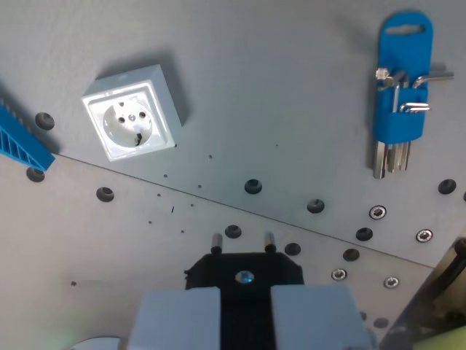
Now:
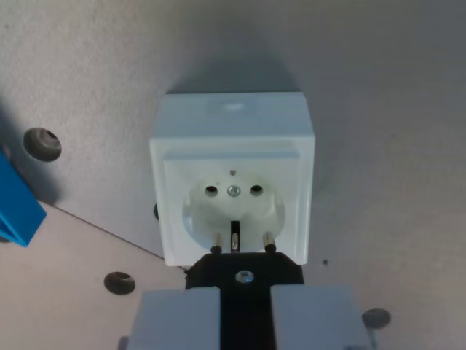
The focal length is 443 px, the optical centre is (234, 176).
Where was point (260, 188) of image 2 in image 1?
[144, 113]
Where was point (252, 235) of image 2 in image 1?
[145, 137]
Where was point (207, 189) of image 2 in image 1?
[119, 119]
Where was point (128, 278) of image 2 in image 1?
[108, 190]
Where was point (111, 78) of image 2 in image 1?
[67, 79]
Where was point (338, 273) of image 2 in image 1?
[220, 161]
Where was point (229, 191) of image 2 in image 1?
[130, 118]
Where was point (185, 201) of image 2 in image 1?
[105, 124]
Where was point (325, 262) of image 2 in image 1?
[210, 156]
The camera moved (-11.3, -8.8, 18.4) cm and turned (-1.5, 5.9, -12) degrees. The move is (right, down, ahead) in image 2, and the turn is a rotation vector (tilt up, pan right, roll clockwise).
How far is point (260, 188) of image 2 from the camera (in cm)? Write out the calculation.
In image 1: (144, 113)
Lens distortion: small
Without the rotation = (144, 113) rotated by (1.5, -5.9, 12) degrees = (112, 77)
Shift in x = 112 - 260 = -148 px
Pixels from centre = 112 - 234 = -122 px
Depth = (focal length · move right - pixels from centre · move ahead) / shift = (443 · (-11.3) - (-122) · 18.4) / (-148) = (-5005.9 - (-2244.8)) / (-148) = -2761.1 / (-148) = 18.7 cm
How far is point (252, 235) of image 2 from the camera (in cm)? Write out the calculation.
In image 1: (145, 137)
Lens distortion: small
Without the rotation = (145, 137) rotated by (1.5, -5.9, 12) degrees = (108, 101)
Shift in x = 108 - 252 = -144 px
Pixels from centre = 108 - 234 = -126 px
Depth = (focal length · move right - pixels from centre · move ahead) / shift = (443 · (-11.3) - (-126) · 18.4) / (-144) = (-5005.9 - (-2318.4)) / (-144) = -2687.5 / (-144) = 18.7 cm
